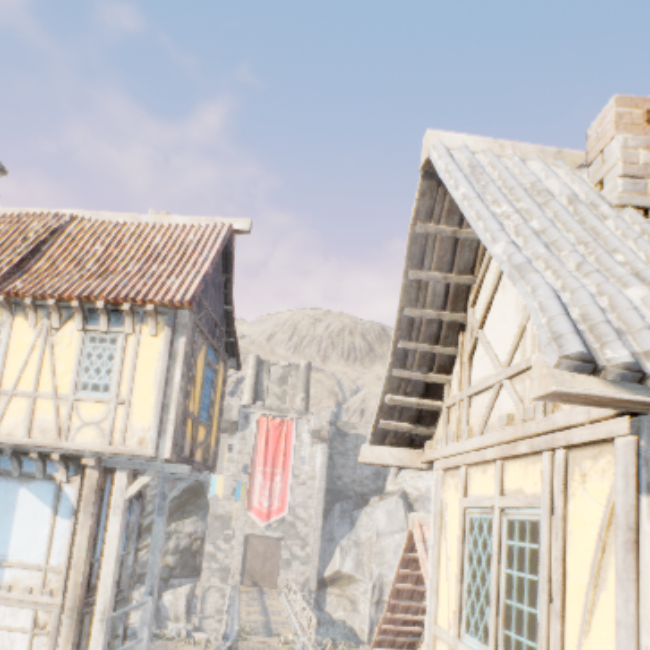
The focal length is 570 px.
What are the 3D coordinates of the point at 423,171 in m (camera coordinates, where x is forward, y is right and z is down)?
(6.24, 0.98, -1.51)

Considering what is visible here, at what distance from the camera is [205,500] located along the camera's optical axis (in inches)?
1790

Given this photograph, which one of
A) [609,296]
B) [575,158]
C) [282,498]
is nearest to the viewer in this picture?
[609,296]

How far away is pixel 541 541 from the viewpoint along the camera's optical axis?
4.33m

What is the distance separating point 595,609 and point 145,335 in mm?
9493

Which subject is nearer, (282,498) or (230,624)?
(230,624)

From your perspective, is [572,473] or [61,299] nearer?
[572,473]

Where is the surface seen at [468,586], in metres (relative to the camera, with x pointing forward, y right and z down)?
(5.60, 1.45, 2.67)

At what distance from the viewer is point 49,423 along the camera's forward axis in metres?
10.8

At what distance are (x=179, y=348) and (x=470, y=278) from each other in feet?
21.5

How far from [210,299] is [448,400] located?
8014 millimetres

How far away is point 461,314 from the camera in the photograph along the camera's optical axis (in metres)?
6.73

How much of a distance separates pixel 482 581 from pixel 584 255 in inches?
122

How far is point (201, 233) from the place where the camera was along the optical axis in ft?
45.3

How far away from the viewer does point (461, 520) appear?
5944 mm

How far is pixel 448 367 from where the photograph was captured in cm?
698

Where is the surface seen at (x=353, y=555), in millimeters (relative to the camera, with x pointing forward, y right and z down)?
(43644, 2253, 18476)

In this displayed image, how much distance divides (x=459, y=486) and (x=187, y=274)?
306 inches

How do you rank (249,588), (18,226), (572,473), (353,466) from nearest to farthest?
(572,473) → (18,226) → (249,588) → (353,466)

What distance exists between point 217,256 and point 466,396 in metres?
8.05

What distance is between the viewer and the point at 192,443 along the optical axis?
471 inches

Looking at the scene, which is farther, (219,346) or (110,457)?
(219,346)

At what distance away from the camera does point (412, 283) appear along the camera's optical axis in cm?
660
